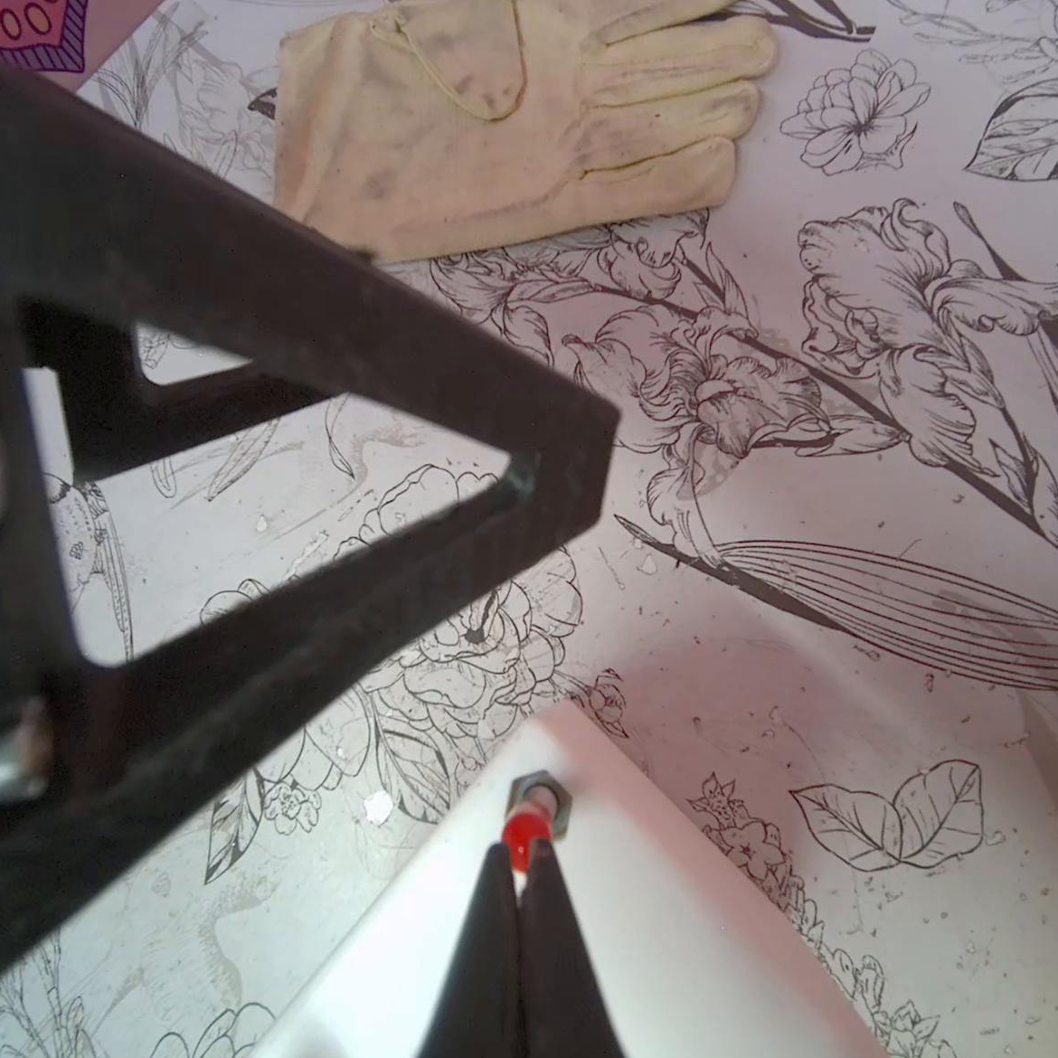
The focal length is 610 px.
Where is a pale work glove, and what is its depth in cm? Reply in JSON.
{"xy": [510, 123], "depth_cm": 29.9}
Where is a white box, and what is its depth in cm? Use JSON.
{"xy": [679, 939], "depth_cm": 12.7}
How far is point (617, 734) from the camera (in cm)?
24.1
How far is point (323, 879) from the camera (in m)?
0.246
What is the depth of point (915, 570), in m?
0.238
